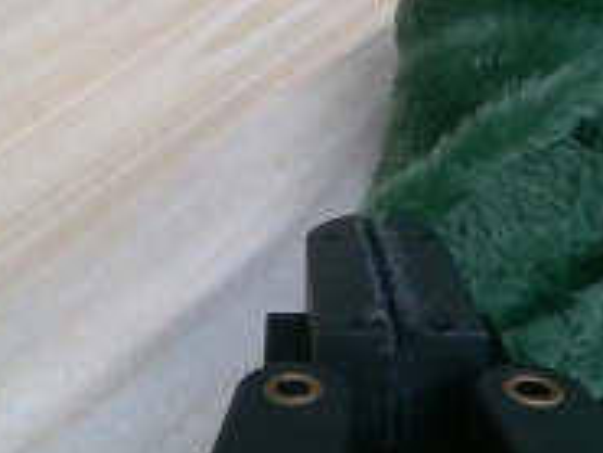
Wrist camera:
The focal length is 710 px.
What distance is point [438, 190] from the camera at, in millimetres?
That's 123 mm.
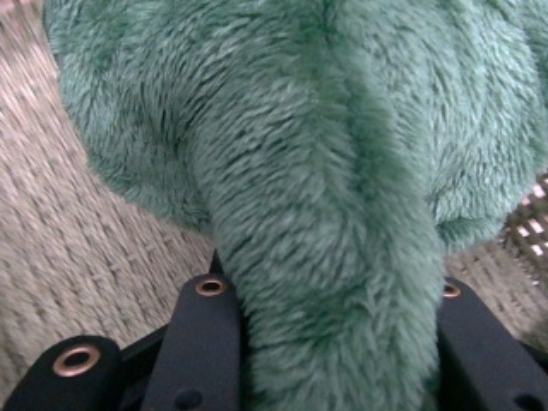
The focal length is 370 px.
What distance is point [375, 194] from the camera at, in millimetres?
That's 65 mm.
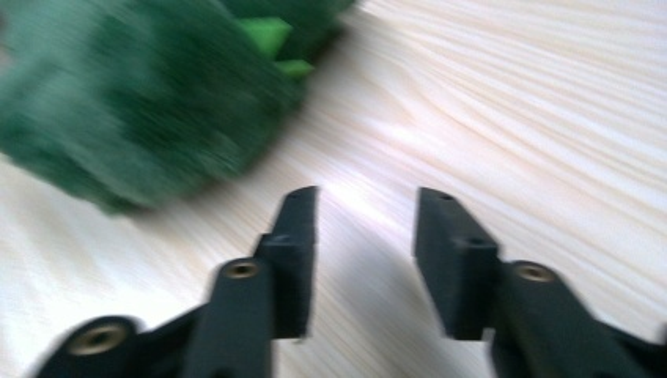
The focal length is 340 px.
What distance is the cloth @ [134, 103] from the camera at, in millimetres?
That's 112 mm.
